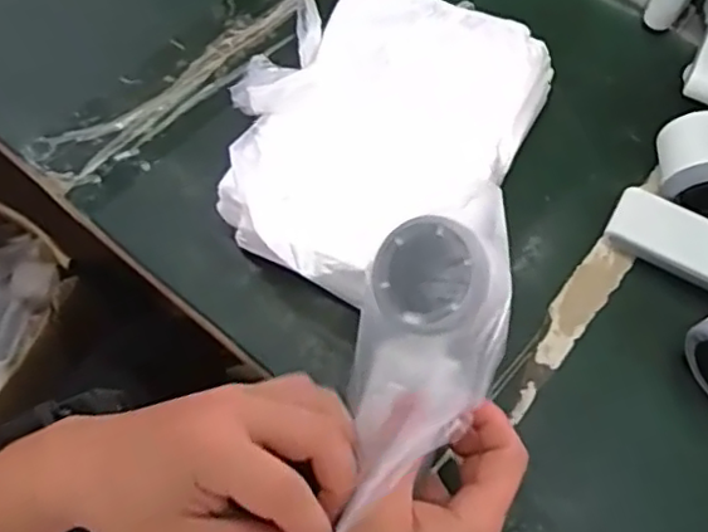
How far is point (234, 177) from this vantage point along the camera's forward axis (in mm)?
461

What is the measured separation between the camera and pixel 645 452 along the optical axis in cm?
44.6

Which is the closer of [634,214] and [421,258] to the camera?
[421,258]

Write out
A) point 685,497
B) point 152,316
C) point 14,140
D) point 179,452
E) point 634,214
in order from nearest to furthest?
point 179,452 → point 685,497 → point 634,214 → point 14,140 → point 152,316

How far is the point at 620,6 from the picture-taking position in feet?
1.843

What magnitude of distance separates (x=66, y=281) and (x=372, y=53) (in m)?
0.494

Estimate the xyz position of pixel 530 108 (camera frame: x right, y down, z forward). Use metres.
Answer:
(0.125, -0.112, 0.506)

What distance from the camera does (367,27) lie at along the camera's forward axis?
490 mm

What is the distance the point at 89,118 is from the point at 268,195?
0.566 feet

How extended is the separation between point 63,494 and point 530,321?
0.910ft

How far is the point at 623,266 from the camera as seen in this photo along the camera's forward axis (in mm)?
487

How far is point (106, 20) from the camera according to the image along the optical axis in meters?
0.576

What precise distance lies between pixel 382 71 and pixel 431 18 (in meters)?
0.066

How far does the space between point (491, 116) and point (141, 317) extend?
471mm

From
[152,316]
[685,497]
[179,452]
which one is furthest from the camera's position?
[152,316]

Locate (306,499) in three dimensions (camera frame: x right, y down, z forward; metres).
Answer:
(-0.018, 0.094, 0.314)

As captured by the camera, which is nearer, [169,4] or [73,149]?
[73,149]

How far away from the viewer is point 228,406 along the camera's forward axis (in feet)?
1.092

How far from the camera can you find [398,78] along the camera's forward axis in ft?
1.552

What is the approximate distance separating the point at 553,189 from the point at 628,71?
0.421ft

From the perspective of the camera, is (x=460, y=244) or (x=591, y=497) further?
(x=591, y=497)

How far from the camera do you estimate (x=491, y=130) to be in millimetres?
483

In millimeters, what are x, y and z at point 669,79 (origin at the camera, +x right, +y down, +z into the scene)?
(242, -143, 534)
